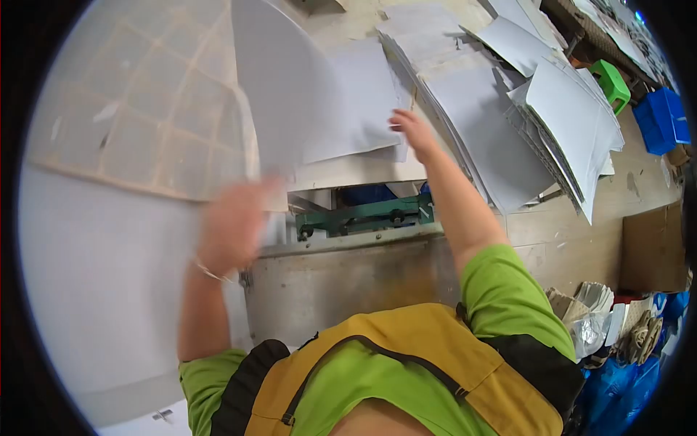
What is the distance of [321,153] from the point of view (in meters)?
0.594

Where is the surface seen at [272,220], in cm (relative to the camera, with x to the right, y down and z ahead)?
(-32.2, 2.4, 79.2)

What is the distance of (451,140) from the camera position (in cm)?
51.6

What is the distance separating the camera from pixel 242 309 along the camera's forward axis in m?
0.567

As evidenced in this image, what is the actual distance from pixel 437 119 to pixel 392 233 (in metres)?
0.333

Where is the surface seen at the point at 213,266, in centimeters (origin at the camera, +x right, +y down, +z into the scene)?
(-17.0, 6.2, 21.6)

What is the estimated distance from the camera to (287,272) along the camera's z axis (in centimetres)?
52.6

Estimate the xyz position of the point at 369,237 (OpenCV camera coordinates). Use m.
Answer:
(0.024, 0.052, 0.494)

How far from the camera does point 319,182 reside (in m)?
0.598

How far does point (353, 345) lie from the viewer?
0.842 ft

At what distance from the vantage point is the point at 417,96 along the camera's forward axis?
56.2 centimetres

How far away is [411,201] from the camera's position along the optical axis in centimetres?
68.2

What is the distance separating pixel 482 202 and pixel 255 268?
562mm

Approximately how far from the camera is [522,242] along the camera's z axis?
103.9cm
